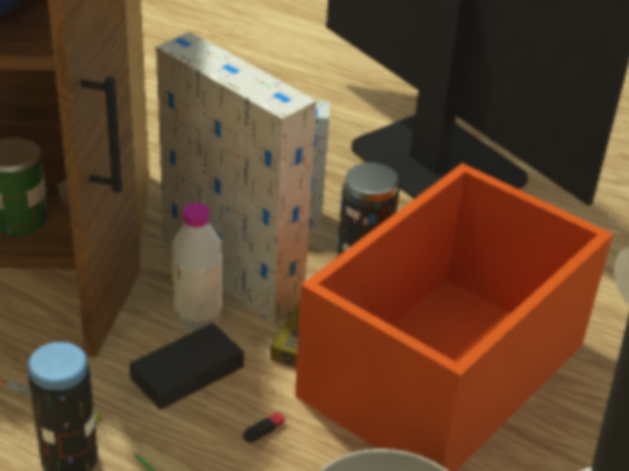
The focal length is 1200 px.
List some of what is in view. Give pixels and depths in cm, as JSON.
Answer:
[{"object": "bottle", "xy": [197, 270], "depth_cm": 139.0}, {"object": "box", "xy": [237, 167], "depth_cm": 137.7}, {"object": "can", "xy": [15, 185], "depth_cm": 149.4}]

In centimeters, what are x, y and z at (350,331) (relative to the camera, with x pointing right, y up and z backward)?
(3.7, -10.0, -125.1)

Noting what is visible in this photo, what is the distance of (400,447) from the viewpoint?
128.9 centimetres

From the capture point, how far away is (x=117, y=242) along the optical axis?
140.9 centimetres

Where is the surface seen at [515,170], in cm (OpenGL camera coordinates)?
(28.2, 9.0, -173.1)

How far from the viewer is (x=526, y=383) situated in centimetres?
135.6

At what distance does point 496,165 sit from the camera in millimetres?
1739

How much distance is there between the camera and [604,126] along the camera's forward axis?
4.789ft

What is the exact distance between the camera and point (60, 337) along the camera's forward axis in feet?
4.689

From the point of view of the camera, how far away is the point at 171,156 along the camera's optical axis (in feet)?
4.809

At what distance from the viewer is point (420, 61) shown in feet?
5.567
